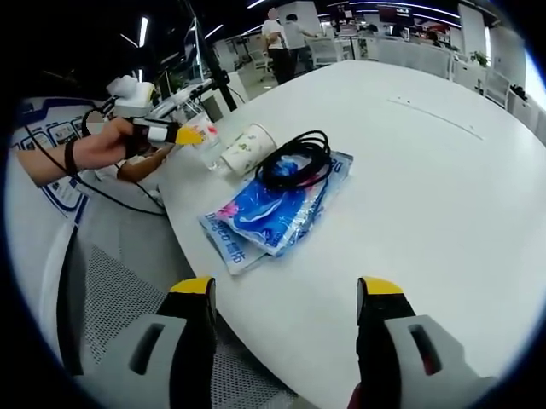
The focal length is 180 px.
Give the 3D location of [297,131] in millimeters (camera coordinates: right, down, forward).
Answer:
(33, -141, 355)

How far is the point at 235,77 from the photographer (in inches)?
64.09

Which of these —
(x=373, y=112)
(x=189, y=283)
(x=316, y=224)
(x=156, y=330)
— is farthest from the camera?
(x=373, y=112)

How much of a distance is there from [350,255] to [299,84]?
64.6cm

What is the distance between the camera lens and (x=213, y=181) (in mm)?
326

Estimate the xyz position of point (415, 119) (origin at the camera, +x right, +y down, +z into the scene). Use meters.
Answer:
(0.301, -0.179, 0.289)

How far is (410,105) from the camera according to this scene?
1.085 feet

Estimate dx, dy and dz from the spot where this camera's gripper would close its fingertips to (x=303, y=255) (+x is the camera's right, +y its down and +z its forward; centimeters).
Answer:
(1.3, 0.6, 6.4)

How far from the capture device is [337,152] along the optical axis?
239 mm

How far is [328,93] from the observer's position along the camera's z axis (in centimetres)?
46.2

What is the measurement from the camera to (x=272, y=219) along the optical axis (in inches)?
8.27

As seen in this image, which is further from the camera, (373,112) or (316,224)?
(373,112)

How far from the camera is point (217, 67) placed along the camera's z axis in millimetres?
524

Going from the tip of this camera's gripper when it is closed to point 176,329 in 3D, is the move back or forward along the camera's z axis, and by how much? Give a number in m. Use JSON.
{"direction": "back", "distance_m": 0.078}

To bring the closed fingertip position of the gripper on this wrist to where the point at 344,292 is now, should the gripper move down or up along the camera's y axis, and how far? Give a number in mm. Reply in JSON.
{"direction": "down", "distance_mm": 37}

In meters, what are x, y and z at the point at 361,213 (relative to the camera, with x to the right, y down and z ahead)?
(0.097, 0.017, 0.202)

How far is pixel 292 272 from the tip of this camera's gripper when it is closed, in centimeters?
6.0

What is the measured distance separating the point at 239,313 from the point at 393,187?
0.816 feet

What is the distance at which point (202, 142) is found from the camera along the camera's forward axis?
0.29 meters

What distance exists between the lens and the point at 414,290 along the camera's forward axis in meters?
0.13

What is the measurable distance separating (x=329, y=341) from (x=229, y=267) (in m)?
0.14

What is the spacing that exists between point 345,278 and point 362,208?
0.09 metres

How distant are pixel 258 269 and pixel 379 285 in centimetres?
13.9

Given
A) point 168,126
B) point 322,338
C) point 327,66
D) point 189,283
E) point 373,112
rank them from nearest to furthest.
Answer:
1. point 189,283
2. point 322,338
3. point 168,126
4. point 373,112
5. point 327,66

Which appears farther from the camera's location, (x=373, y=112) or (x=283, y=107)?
(x=283, y=107)

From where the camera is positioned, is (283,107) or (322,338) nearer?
(322,338)

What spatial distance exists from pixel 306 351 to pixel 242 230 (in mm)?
144
